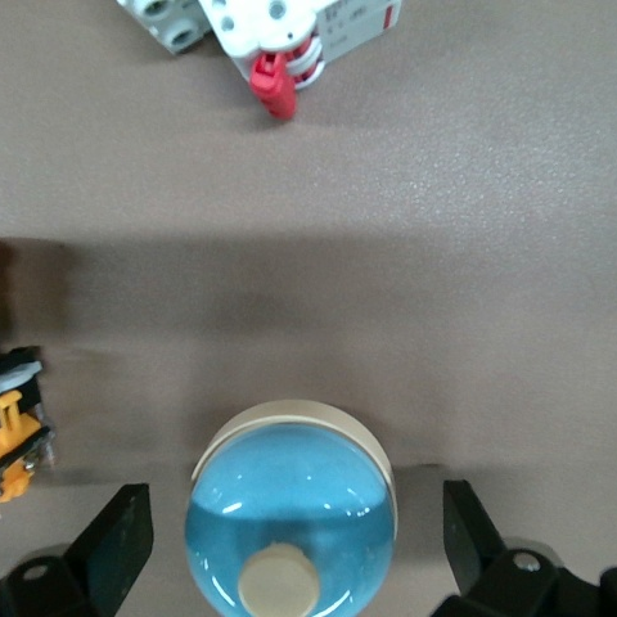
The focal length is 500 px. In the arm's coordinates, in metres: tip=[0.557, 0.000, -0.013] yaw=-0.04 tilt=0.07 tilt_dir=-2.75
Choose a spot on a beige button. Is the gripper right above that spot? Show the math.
Beige button: pixel (279, 585)
Where the gripper would land: (296, 491)
Offset right in the image ~ 0.002 m
Offset up in the image ~ 0.002 m
Image right, in the arm's axes = (cos(yaw), sin(yaw)) = (cos(-0.04), sin(-0.04)) = (0.999, -0.040)
Image up, in the arm's axes = (-sin(yaw), cos(yaw)) = (0.040, 0.999)
Move = offset right * image right + offset up * image up = 0.002 * (0.999, -0.040) + 0.002 * (0.040, 0.999) = (0.002, 0.002) m
New position = tip + move = (0.557, 0.000) + (0.002, 0.002) = (0.559, 0.002) m
Length of the move = sqrt(0.002**2 + 0.002**2) = 0.003 m
Lined up (within 0.02 m)? 0.003 < 0.02, so yes
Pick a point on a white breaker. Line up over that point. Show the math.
White breaker: pixel (314, 32)
Where the gripper would land: (296, 491)
Offset right in the image ~ 0.010 m
Offset up in the image ~ 0.128 m
Image right, in the arm's axes = (cos(yaw), sin(yaw)) = (cos(-0.04), sin(-0.04)) = (0.999, -0.040)
Image up, in the arm's axes = (-sin(yaw), cos(yaw)) = (0.040, 0.999)
Move = offset right * image right + offset up * image up = 0.010 * (0.999, -0.040) + 0.128 * (0.040, 0.999) = (0.015, 0.127) m
New position = tip + move = (0.557, 0.000) + (0.015, 0.127) = (0.572, 0.127) m
Length of the move = sqrt(0.015**2 + 0.127**2) = 0.128 m
Lined up before the move (within 0.02 m)? 0.128 >= 0.02, so no
